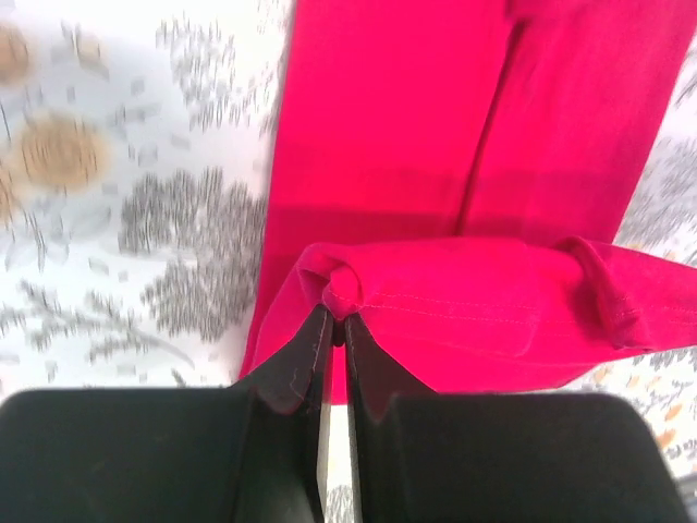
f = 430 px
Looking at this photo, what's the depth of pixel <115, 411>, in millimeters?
32 millimeters

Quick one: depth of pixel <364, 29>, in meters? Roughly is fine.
0.19 meters

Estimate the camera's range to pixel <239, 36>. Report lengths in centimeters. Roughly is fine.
18 centimeters

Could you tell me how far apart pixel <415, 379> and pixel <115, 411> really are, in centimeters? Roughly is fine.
6 centimeters

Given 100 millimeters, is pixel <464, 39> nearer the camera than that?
No

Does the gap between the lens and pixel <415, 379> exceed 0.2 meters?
No

